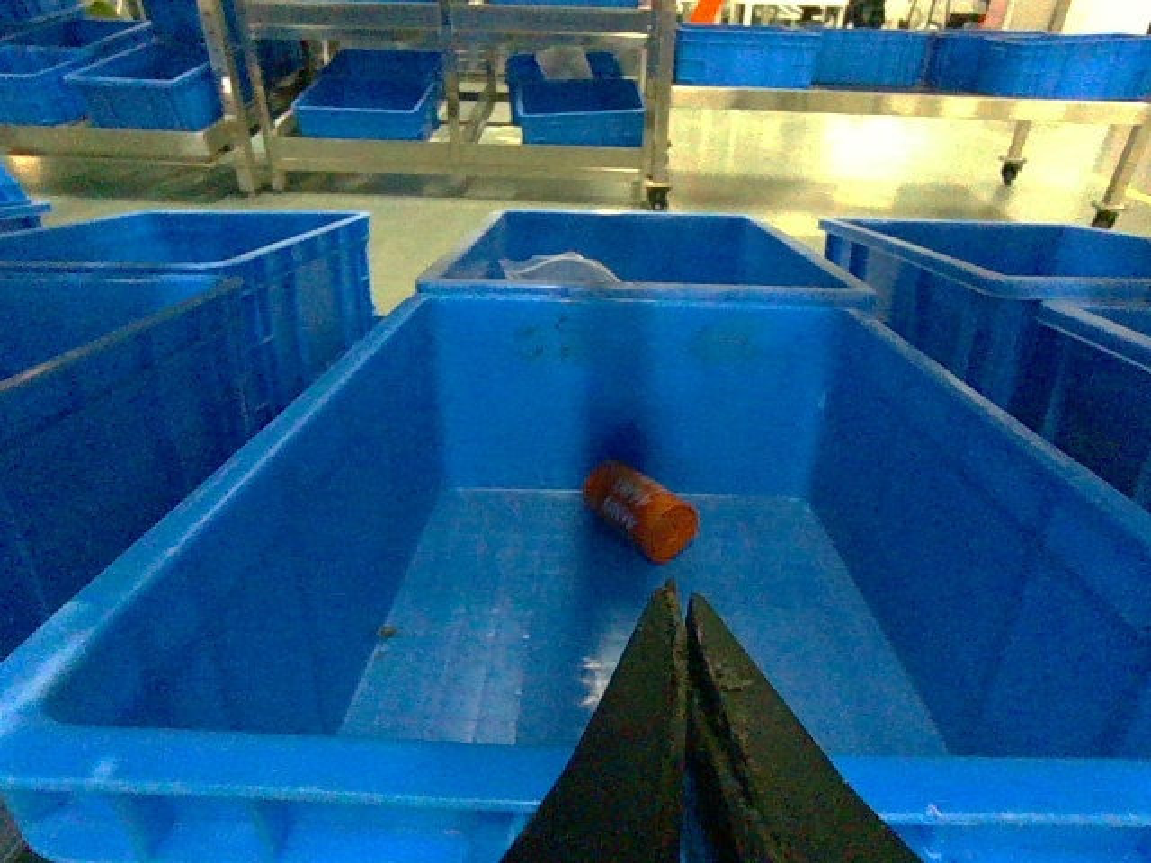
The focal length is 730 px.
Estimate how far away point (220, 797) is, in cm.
14.7
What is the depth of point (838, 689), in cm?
39.9
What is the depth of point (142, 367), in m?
0.437
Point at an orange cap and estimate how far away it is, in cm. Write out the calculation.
Location: (639, 511)
Edges: (621, 529), (661, 485)
Size in pixels = √((661 - 621)² + (529 - 485)²) = 59 px
Actual size ≈ 4.1 cm
Depth = focal length · actual size / size in pixels = 730 · 4.1 / 59 = 50.7 cm
